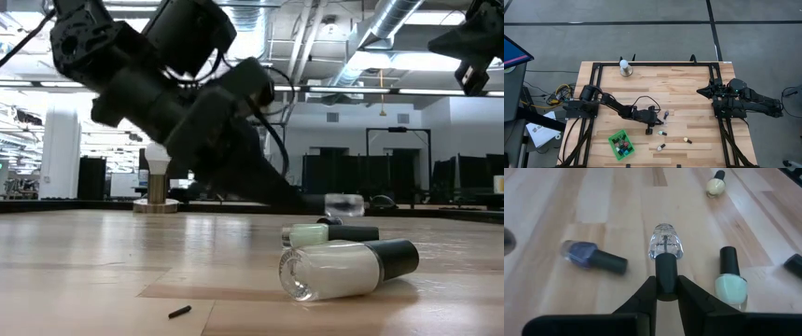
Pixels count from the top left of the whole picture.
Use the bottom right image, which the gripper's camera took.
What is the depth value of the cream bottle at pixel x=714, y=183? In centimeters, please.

Approx. 22.2 centimeters

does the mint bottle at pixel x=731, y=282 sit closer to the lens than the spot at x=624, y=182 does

Yep

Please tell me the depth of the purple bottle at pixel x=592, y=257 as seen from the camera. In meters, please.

Approx. 0.136 meters

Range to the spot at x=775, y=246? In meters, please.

Approx. 0.172 meters

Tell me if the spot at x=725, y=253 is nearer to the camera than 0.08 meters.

Nope

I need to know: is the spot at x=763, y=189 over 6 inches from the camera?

Yep

